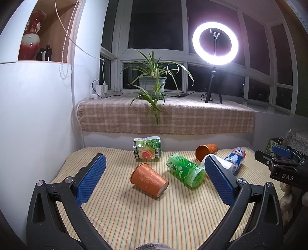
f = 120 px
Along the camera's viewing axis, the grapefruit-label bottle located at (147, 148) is 393 millimeters out.
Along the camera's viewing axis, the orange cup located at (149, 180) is 261 millimeters out.
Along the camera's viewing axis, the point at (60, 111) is 373 millimeters out.
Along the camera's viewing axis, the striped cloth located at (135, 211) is 216 millimeters out.
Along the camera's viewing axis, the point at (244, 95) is 1195 millimeters out.
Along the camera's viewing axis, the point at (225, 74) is 1144 millimeters out.
